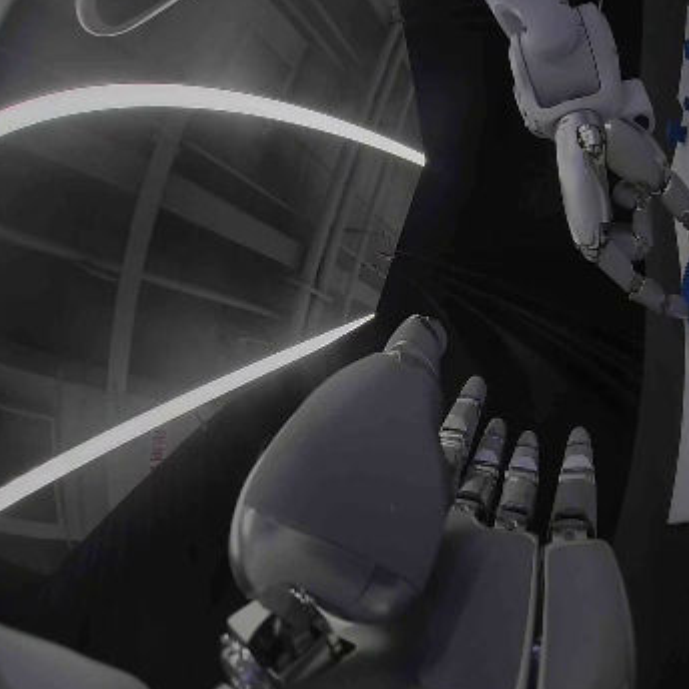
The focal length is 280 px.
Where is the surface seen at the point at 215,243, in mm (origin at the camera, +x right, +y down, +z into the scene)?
(-1125, -681, 2177)

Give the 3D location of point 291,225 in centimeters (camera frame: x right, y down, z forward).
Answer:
(-53.8, -92.4, 257.1)

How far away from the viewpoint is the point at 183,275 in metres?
2.08

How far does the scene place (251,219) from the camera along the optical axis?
7.188ft

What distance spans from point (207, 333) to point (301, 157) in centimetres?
158.1

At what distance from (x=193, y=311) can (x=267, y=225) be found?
0.88 m

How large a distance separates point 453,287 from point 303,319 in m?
1.51

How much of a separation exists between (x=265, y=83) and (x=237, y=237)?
115.7 cm

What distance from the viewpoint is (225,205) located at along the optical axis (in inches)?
79.37

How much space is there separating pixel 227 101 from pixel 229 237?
3.283ft

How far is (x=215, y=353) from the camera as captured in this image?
2.45 m

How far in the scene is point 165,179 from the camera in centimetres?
159.4

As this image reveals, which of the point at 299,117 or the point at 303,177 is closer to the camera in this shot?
the point at 299,117

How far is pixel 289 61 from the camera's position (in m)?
2.04

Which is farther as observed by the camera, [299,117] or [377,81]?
[377,81]

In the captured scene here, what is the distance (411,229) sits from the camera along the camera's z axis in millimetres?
1663

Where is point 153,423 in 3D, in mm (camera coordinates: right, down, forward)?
(-1067, 337, 1304)

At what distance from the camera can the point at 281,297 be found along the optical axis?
2.68m

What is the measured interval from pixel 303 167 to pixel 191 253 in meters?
1.22

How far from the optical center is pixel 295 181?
246.1 centimetres
